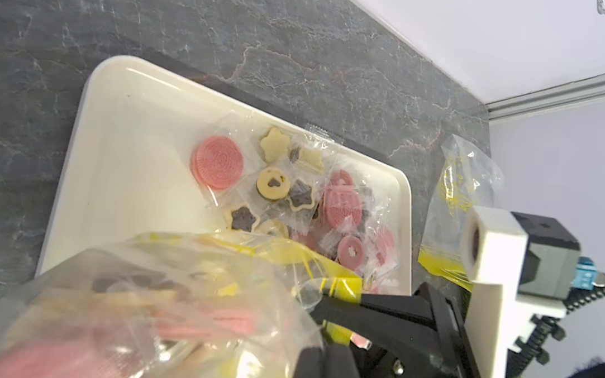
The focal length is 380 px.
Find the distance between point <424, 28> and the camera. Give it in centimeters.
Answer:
57.6 cm.
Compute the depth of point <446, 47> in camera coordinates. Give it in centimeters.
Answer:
62.1 cm.
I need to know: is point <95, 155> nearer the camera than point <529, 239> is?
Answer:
No.
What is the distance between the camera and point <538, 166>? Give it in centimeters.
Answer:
76.4 cm.
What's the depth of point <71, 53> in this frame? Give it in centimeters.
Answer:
26.5 cm.
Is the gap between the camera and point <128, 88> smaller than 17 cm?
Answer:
No.
